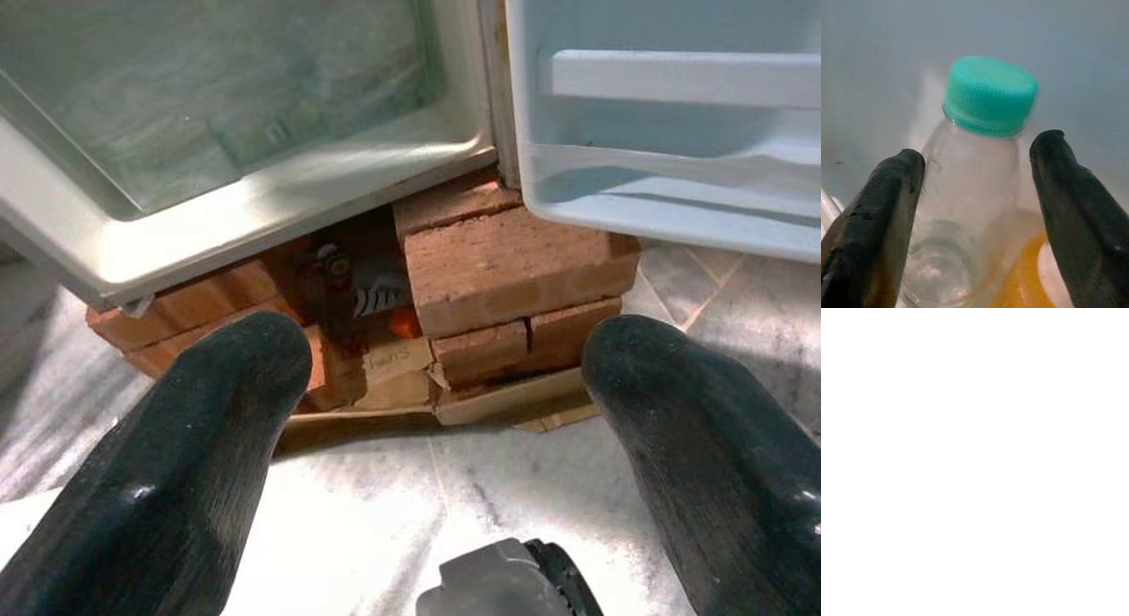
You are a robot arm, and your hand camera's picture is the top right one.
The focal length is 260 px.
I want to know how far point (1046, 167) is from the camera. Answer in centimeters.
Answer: 8.5
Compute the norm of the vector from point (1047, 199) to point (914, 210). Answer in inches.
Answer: 1.7
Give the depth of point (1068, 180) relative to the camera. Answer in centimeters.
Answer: 7.4
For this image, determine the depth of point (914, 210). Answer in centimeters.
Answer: 8.8
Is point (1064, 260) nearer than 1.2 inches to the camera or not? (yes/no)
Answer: no
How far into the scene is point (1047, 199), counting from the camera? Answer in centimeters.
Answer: 8.4
